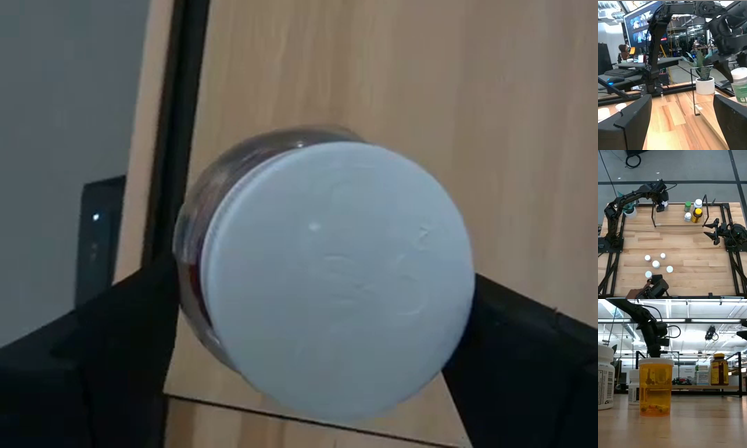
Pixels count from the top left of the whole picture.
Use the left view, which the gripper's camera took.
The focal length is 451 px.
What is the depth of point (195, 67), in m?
0.22
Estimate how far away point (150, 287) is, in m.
0.09
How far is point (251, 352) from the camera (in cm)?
7.6
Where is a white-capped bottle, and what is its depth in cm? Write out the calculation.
Location: (326, 279)
Edges: (249, 382), (396, 153)
Size in the image = sqrt((396 - 249)**2 + (382 - 153)**2) = 272 px
Real size ~ 4.7 cm
Depth = focal length * real size / size in the image = 451 * 4.7 / 272 = 7.8 cm
